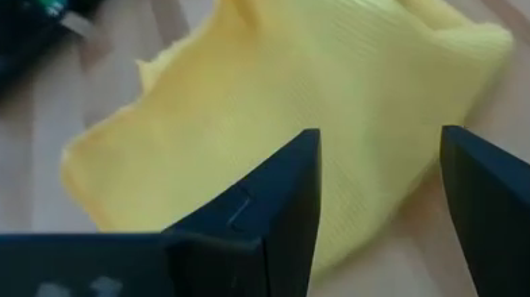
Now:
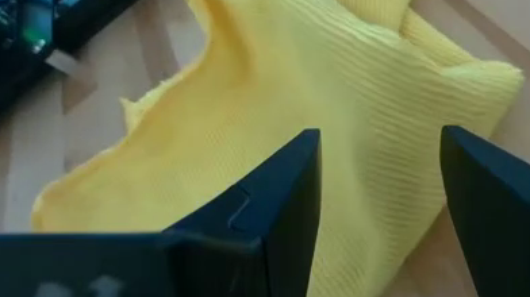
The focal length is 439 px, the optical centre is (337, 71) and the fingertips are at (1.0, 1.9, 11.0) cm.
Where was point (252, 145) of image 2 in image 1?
[261, 102]
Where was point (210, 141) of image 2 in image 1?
[222, 98]
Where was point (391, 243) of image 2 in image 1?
[388, 189]
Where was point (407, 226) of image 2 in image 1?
[403, 173]
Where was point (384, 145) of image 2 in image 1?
[383, 103]
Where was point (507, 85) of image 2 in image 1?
[497, 46]
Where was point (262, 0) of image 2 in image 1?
out of view
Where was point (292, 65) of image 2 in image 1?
[299, 28]
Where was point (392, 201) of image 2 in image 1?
[390, 153]
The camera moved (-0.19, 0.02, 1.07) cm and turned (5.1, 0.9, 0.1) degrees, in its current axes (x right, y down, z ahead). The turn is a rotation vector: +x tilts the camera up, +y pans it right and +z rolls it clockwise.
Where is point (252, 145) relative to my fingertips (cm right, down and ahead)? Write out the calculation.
In image 1: (261, 102)
Lens distortion: small
With the camera's turn undone = (261, 102) rotated by (-5.1, -0.9, -0.1) degrees = (253, 142)
Parallax in y = 142 − 145 = -3 px, too small to triangulate
Depth ≈ 17.7 cm
Right of the camera = (x − centre x) × depth ÷ focal length = (252 − 337) × 17.7 ÷ 439 = -3.4 cm
Down from the camera = (y − centre y) × depth ÷ focal length = (145 − 71) × 17.7 ÷ 439 = 3.0 cm
Offset = (right, down, depth) − fingertips = (-3.4, 3.0, 17.7) − (1.0, 1.9, 11.0) = (-4.4, 1.1, 6.7) cm
Between the fingers? no
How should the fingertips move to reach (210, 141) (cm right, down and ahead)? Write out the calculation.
In image 1: (222, 98)
Lens distortion: small
With the camera's turn undone = (222, 98) rotated by (-5.1, -0.9, -0.1) degrees = (214, 138)
Parallax in x = 214 − 210 = 4 px, too small to triangulate
Depth ≈ 18.7 cm
Right of the camera = (x − centre x) × depth ÷ focal length = (210 − 337) × 18.7 ÷ 439 = -5.4 cm
Down from the camera = (y − centre y) × depth ÷ focal length = (141 − 71) × 18.7 ÷ 439 = 3.0 cm
Offset = (right, down, depth) − fingertips = (-5.4, 3.0, 18.7) − (1.0, 1.9, 11.0) = (-6.4, 1.1, 7.7) cm
Between the fingers? no
